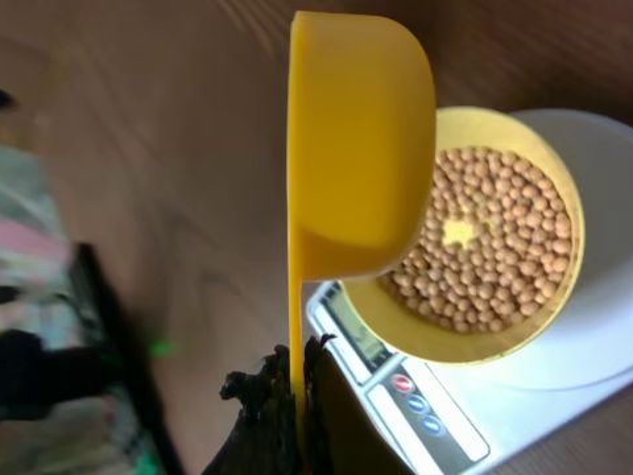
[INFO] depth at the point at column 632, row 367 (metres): 0.200
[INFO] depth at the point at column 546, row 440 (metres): 0.244
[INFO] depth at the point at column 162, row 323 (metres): 0.488
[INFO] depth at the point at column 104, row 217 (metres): 0.601
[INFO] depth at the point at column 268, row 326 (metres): 0.382
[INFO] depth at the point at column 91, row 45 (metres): 0.680
